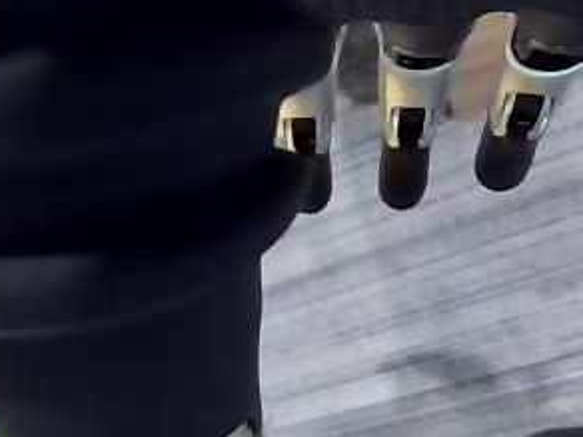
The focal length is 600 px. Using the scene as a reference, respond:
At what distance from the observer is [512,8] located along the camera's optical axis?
0.07 metres

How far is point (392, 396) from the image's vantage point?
57.0cm

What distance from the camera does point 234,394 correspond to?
2.38 inches

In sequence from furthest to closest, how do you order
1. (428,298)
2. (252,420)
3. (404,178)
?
(428,298), (404,178), (252,420)

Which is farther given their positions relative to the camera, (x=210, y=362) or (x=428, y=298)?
(x=428, y=298)

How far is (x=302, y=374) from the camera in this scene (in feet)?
2.02

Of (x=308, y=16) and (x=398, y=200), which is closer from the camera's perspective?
(x=308, y=16)

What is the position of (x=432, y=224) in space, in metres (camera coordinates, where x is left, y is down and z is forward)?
(-0.143, 0.007, 0.616)

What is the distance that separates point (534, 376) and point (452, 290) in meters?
0.11

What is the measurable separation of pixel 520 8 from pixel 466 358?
0.53 meters

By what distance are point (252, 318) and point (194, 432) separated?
1.3 cm

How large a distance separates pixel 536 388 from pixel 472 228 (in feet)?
0.55

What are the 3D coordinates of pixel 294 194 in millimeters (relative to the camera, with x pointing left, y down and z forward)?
(0, -2, 64)

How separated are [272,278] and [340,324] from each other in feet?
0.32

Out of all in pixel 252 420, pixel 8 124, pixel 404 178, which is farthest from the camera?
pixel 404 178

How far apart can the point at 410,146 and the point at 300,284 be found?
0.48 meters

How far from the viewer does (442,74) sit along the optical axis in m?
0.17

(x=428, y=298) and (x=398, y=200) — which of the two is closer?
(x=398, y=200)

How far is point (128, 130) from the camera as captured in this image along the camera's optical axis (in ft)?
0.15

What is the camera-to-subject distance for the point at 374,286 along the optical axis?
618mm

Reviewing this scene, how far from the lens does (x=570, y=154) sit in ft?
1.92

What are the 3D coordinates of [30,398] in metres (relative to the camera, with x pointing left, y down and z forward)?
(0.023, 0.016, 0.053)

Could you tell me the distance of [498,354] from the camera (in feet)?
1.79
